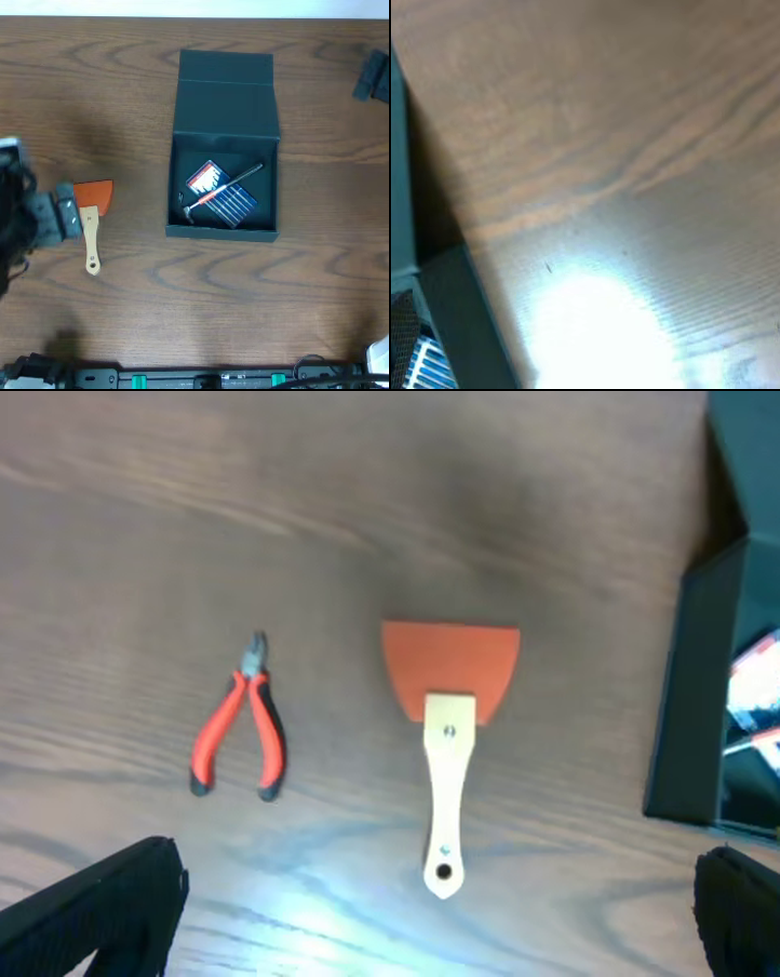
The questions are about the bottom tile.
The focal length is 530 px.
Q1. How far left or right should I steer the arm to line up with the scraper at <446, 741>?
A1. Right by 0.2 centimetres.

Q2. How much more must the gripper move forward for its fingers to be level with the scraper at <446, 741>?
A2. 22.3 centimetres.

